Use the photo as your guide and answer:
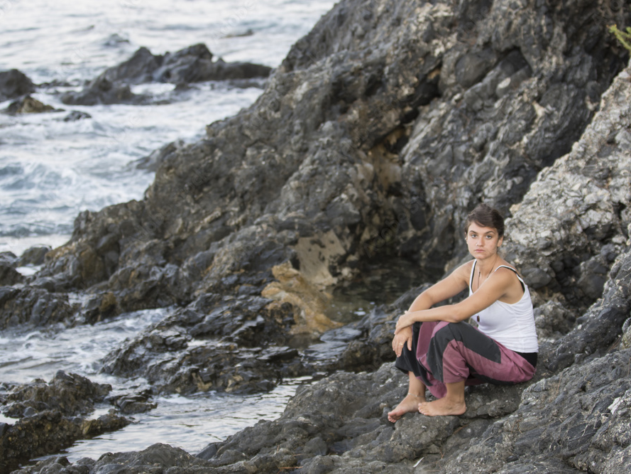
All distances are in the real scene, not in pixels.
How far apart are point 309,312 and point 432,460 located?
27.6ft

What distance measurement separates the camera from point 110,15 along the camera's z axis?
77.5 meters

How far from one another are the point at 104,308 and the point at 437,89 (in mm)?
6612

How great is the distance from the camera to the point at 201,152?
21.2m

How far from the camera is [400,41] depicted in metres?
20.2

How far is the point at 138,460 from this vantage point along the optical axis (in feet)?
26.3

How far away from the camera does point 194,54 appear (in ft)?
187

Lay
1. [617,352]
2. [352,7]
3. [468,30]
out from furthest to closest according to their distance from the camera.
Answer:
[352,7] → [468,30] → [617,352]

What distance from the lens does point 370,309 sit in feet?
53.1

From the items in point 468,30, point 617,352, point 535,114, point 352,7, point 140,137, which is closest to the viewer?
point 617,352

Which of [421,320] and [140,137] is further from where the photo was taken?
[140,137]

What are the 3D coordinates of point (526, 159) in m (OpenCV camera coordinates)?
(2.79, -1.02, 16.03)

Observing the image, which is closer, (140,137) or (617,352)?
(617,352)

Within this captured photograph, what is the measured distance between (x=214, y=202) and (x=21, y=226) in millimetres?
7443

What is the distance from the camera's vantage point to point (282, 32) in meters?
64.8

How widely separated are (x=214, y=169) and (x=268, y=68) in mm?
33870

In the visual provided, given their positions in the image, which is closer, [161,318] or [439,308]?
[439,308]

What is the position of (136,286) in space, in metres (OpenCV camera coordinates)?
(-2.63, 0.73, 17.86)

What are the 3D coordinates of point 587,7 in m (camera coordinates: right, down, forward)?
(3.70, -3.12, 16.50)

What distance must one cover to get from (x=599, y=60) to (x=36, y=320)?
8556 millimetres

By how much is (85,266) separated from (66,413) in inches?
327

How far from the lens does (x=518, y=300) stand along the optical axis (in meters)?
7.74

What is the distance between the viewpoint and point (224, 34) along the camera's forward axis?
2671 inches
